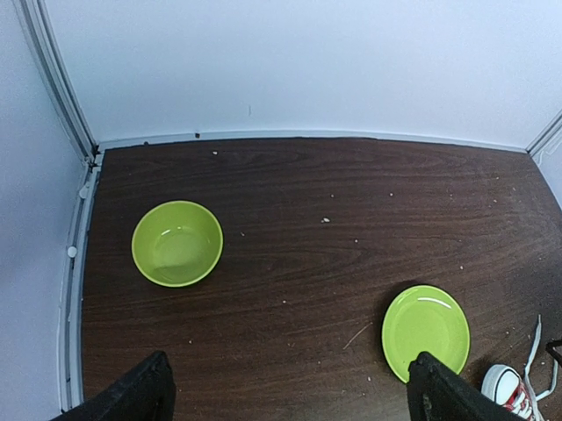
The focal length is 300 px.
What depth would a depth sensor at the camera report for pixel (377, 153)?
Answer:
Around 54 centimeters
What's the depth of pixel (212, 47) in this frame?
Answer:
Around 37 centimeters
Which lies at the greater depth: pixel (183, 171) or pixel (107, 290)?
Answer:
Pixel (183, 171)
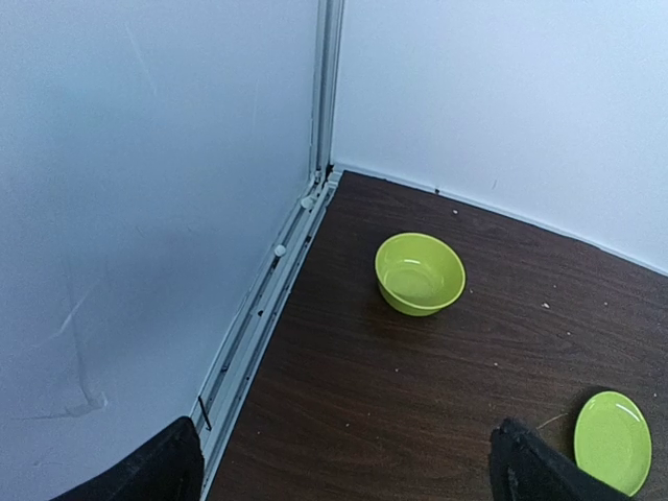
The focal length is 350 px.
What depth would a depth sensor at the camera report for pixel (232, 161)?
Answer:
Around 32 centimeters
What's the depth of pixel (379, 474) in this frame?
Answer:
Around 31 centimeters
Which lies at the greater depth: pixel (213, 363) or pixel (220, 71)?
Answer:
Pixel (213, 363)
